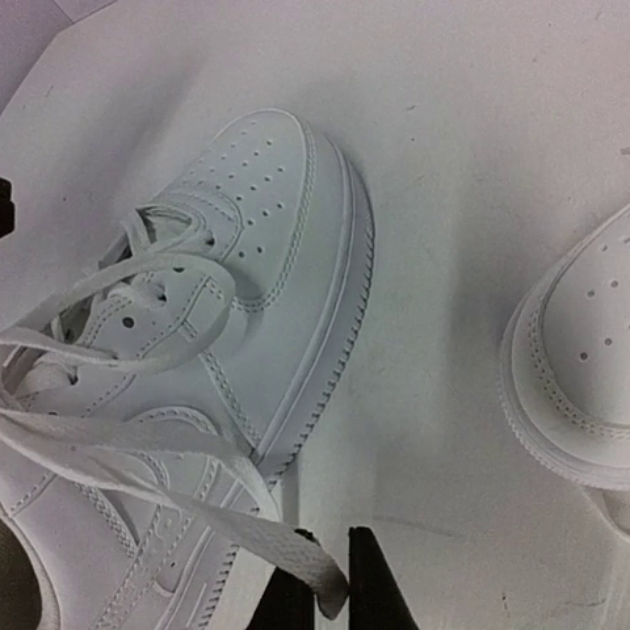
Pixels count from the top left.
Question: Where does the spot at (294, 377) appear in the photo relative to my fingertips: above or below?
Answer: above

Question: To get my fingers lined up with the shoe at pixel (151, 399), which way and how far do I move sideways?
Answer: left by 5.8 cm

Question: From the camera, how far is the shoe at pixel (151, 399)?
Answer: 12.9 cm

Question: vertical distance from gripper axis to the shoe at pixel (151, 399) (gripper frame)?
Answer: up by 0.7 cm

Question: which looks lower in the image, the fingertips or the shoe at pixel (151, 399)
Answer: the fingertips

